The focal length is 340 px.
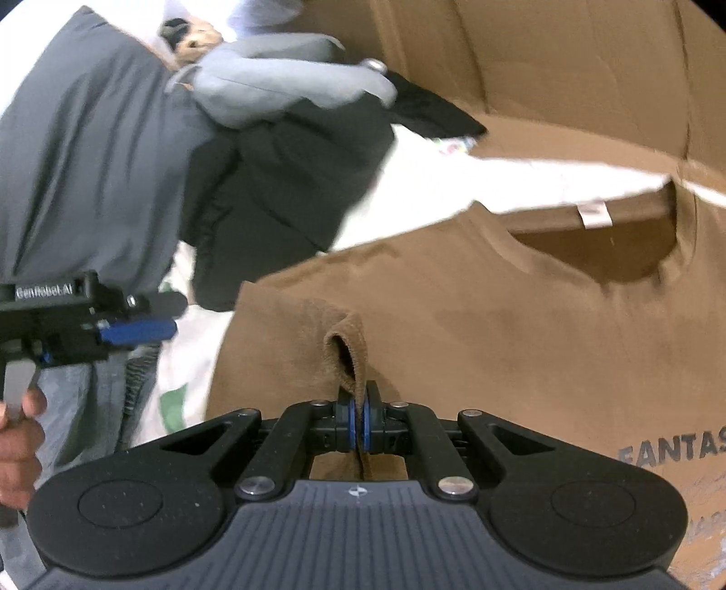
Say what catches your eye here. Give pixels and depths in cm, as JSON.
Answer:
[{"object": "brown t-shirt", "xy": [498, 345], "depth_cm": 19.1}, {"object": "white neck label", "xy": [594, 213], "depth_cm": 21.4}]

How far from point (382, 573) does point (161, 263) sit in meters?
0.481

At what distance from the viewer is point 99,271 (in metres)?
0.358

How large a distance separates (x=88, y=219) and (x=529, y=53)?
61.8cm

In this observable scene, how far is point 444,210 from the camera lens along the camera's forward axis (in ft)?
0.907

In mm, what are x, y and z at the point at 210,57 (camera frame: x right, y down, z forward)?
(-204, -337, 332)

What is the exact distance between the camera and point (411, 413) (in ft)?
0.309

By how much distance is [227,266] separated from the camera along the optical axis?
32.6 centimetres

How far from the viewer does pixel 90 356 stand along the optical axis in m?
0.174

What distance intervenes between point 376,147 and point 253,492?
294 millimetres

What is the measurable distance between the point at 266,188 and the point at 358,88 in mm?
162

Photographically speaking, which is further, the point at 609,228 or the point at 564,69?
the point at 564,69

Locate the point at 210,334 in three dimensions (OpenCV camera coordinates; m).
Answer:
(-0.145, 0.027, 0.303)

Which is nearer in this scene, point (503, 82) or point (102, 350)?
point (102, 350)

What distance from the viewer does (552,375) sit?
0.542 feet

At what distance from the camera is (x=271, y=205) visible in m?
0.298

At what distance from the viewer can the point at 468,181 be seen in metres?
0.293

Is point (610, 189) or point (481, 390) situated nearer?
point (481, 390)
